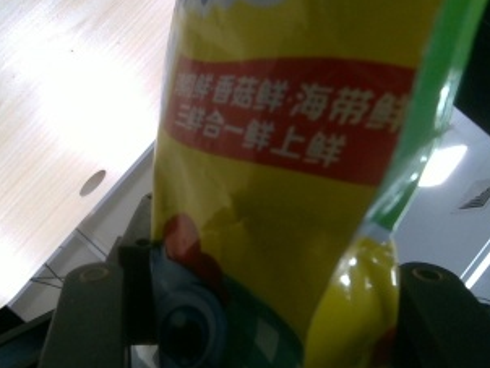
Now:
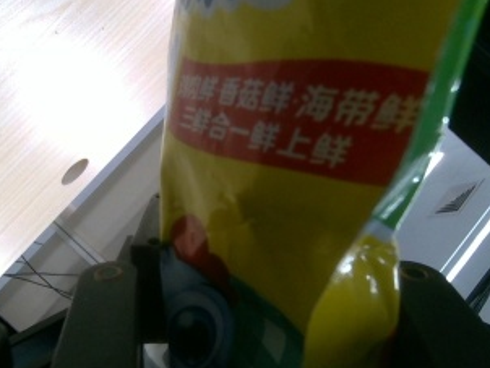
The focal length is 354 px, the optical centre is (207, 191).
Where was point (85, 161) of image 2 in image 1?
[102, 172]
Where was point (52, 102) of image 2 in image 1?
[70, 119]
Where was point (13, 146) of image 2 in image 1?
[32, 164]
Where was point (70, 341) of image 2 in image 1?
on the gripper
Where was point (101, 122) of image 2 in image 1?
[118, 133]
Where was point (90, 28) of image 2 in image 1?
[105, 43]
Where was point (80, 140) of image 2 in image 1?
[97, 152]
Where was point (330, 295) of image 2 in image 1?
moved
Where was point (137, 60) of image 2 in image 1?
[153, 71]
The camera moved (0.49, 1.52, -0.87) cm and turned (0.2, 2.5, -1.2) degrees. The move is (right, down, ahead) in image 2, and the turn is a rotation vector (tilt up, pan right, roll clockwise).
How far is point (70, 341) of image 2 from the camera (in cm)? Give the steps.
Same point in image 1: it moves with the camera, so can't triangulate
Estimated depth ~ 5.5 cm
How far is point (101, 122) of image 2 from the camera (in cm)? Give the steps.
Same point in image 1: (118, 133)
Lens distortion: small
Without the rotation = (118, 133) rotated by (-0.2, -2.5, 1.2) degrees = (103, 132)
Disparity in y = 132 - 122 = 10 px
Pixels from centre = 132 - 191 = -59 px
Depth = (focal length * move down - pixels from centre * move ahead) / disparity = (354 * 1.52 - (-59) * (-0.87)) / 10 = (538.08 - 51.33) / 10 = 486.75 / 10 = 48.7 cm
